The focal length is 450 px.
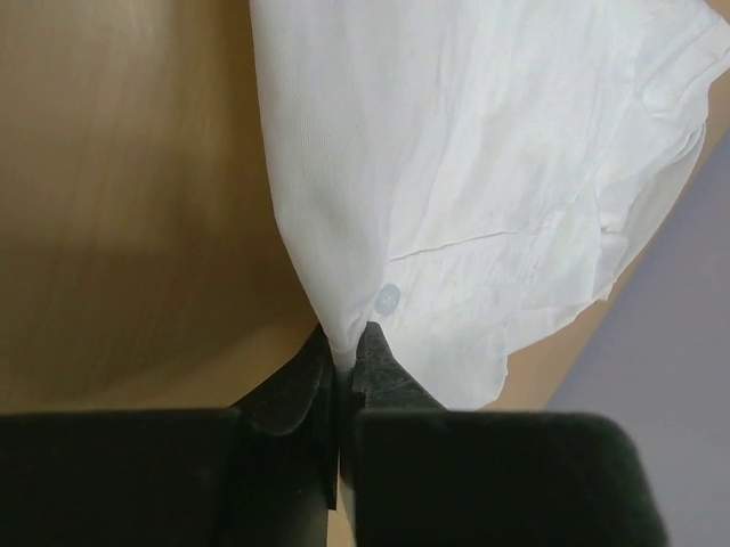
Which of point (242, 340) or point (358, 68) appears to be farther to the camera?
point (242, 340)

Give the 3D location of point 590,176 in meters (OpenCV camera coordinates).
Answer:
(0.132, -0.062, 0.264)

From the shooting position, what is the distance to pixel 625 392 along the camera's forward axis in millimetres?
721

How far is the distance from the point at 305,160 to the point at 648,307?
74.6cm

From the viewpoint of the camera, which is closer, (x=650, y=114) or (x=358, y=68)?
(x=358, y=68)

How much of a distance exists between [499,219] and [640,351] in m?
0.64

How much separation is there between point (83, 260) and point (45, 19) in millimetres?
47

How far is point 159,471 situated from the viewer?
0.03 m

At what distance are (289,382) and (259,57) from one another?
0.240ft

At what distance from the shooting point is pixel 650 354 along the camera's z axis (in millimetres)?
701

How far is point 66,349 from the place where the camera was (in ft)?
0.35

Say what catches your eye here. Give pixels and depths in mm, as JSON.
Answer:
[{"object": "white shirt", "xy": [456, 171], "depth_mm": 175}, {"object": "pale button", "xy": [387, 299], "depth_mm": 179}]

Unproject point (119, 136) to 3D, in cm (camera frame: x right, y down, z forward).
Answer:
(-5.1, -2.9, 9.0)

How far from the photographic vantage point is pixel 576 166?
24.6 cm

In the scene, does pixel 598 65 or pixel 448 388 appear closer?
pixel 598 65

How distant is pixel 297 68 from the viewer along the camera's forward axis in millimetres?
109

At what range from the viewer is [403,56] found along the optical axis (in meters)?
0.13

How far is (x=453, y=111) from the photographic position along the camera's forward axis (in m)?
0.16
